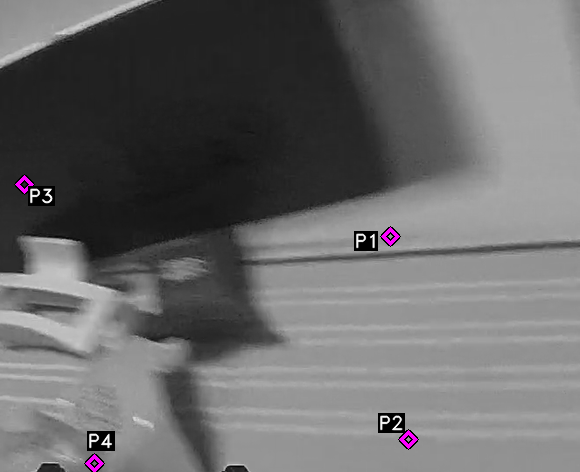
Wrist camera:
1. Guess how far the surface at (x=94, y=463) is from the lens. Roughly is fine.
0.22 m
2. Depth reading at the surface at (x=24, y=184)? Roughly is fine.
0.27 m
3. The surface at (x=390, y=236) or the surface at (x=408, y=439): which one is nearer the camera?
the surface at (x=408, y=439)
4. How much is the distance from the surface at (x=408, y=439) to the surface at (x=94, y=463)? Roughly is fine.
0.11 m
